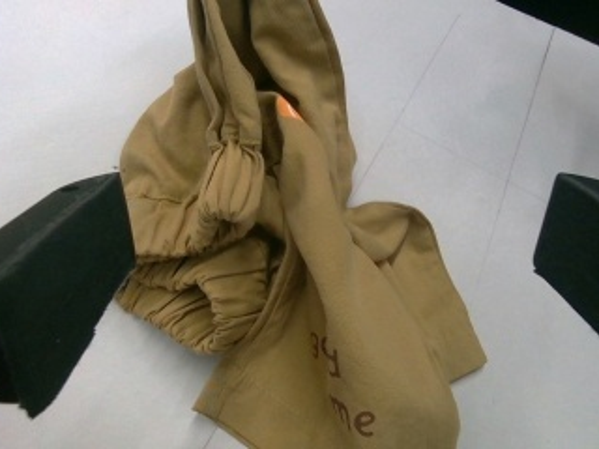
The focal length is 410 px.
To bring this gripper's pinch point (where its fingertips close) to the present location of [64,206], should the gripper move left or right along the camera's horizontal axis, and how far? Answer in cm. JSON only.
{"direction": "left", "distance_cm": 4.7}

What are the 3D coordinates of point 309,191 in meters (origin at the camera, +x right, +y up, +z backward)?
(0.004, 0.014, -0.171)

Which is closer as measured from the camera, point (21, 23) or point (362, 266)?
point (362, 266)

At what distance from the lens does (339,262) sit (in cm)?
16.3

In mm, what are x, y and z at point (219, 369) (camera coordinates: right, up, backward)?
(-35, -64, -179)

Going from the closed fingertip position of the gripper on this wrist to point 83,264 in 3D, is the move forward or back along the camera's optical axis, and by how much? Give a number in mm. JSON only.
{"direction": "back", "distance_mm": 36}

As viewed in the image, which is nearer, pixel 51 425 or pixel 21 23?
pixel 51 425

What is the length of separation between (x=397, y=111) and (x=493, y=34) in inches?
6.77

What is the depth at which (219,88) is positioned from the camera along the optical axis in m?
0.17

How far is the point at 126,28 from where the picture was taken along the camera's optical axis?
305 mm

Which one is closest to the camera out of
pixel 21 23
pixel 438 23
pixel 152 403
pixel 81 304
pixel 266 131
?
pixel 81 304

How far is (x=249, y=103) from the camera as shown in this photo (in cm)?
16.4

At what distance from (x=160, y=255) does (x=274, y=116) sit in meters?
0.09

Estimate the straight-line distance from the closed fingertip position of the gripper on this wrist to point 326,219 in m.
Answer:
0.06

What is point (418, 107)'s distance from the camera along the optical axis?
316 mm

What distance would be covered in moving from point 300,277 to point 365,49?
236 mm

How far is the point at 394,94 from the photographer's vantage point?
1.047 ft

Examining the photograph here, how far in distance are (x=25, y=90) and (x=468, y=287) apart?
30.1 centimetres

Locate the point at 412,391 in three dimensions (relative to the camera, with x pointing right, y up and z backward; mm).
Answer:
(44, -65, -156)

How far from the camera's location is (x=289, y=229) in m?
0.18

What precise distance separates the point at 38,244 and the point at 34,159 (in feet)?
0.69

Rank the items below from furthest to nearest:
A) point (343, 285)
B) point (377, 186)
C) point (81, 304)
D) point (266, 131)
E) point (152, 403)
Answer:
point (377, 186) > point (266, 131) > point (152, 403) > point (343, 285) > point (81, 304)

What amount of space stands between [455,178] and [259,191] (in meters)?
0.17

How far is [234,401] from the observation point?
182 mm

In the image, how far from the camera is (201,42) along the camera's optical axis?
0.17 meters

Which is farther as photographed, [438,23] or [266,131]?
[438,23]

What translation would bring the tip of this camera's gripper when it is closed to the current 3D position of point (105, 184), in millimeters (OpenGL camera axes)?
(-44, 3, 30)
